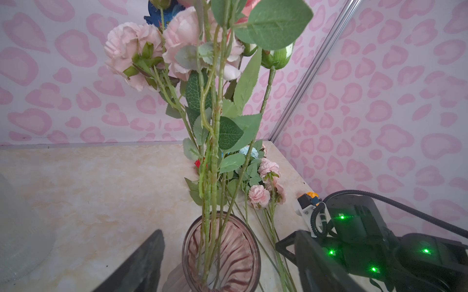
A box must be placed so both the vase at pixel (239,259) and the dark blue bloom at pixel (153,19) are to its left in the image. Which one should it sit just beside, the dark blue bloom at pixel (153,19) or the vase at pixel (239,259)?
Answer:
the vase
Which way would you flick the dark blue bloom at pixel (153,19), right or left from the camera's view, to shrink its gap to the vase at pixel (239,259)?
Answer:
right
